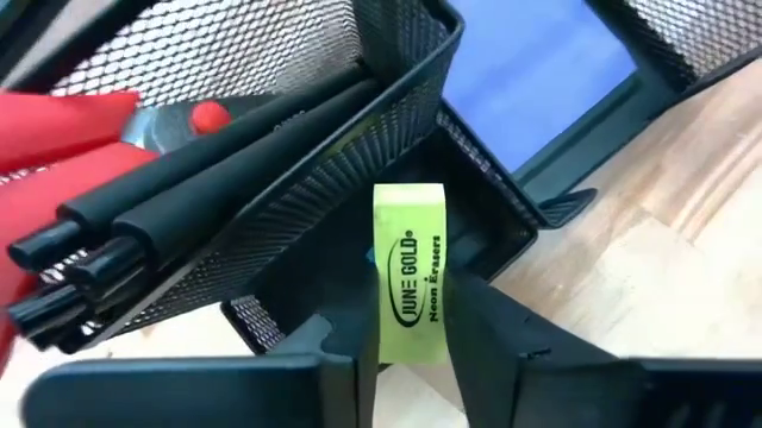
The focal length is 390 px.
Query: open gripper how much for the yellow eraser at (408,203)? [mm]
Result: 16 mm.
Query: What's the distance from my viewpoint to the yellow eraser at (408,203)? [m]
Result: 0.093 m.
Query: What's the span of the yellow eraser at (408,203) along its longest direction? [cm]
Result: 4.5 cm.
